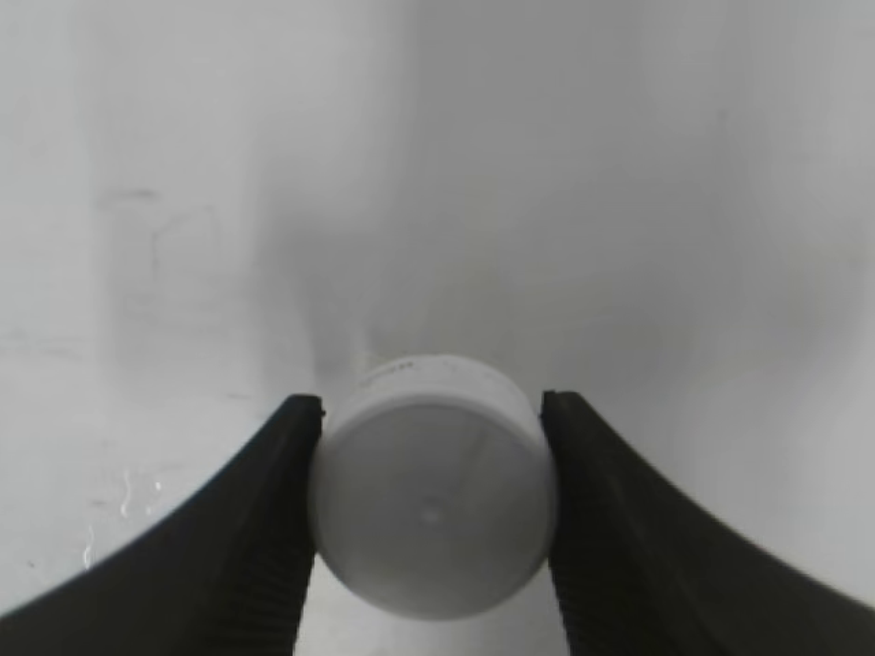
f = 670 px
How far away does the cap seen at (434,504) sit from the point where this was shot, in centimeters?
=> 10.2
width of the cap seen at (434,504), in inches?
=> 1.5
